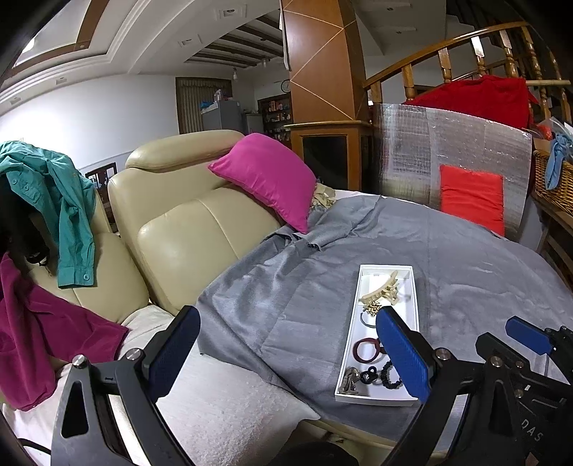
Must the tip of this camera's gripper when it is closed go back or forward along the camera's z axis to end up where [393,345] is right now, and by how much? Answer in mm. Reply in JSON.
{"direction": "back", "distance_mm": 41}

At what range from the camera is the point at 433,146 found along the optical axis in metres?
0.93

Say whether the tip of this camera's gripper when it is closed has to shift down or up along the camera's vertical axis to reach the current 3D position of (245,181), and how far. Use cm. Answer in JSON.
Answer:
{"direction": "up", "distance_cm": 24.4}

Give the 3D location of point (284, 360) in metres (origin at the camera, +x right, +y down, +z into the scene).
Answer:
(-0.004, 0.227, 0.396)

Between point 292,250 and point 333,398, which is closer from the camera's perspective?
point 333,398

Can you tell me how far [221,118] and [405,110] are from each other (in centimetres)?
367.2

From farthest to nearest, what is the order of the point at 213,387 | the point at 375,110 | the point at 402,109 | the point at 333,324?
the point at 375,110
the point at 402,109
the point at 333,324
the point at 213,387

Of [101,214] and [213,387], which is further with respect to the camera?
[101,214]

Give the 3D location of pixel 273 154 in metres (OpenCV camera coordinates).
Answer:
(-0.045, -0.334, 0.756)

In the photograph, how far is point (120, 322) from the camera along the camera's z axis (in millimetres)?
463

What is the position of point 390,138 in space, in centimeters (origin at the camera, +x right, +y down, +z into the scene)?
(59.9, -61.3, 104.9)

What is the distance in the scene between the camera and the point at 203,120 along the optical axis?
3.79 m

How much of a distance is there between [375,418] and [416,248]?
0.56 metres

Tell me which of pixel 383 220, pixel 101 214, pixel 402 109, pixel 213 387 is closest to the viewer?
pixel 213 387

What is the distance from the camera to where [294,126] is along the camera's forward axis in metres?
1.12

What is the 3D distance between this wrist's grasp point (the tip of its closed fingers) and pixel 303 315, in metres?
0.37

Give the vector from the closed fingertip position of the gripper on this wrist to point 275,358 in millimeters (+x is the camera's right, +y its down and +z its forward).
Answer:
(-21, 192, 273)

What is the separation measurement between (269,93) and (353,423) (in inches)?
229.53

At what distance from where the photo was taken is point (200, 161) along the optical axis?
0.72m

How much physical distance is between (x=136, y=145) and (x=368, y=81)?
3719 millimetres

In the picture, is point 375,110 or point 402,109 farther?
point 375,110

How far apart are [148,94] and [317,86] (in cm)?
369.1

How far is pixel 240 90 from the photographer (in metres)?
4.35

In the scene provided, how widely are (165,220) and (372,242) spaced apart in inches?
26.74

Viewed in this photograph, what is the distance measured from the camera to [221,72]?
371.5cm

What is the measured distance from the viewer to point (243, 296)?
0.54 meters

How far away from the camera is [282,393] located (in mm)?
352
